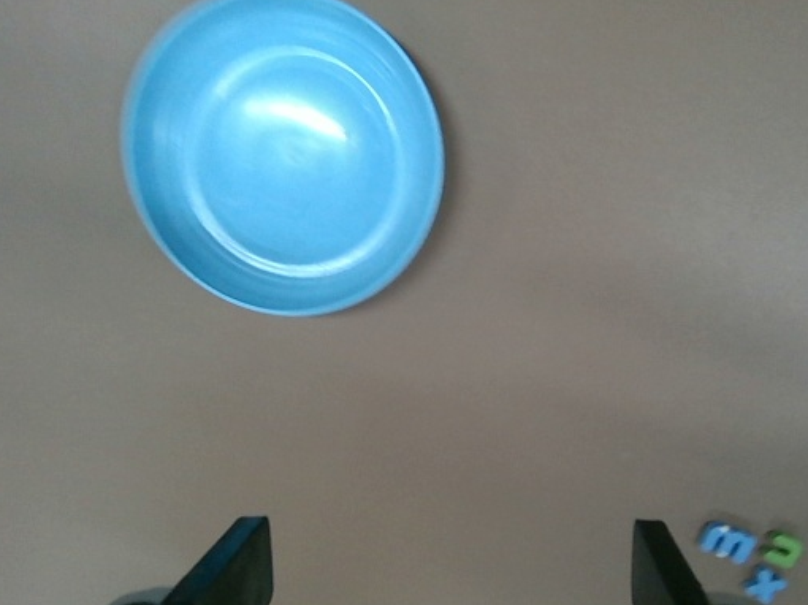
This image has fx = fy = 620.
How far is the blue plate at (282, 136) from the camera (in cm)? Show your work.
Physical size ≈ 20.0 cm
Edges: (122, 149), (442, 149)
Size in pixels = 442 - 122 = 320 px
Depth = focal length * physical size / size in pixels = 620 * 20.0 / 320 = 38.8 cm
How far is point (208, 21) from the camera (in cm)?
37.0
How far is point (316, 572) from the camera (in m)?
0.474
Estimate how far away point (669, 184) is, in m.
0.412
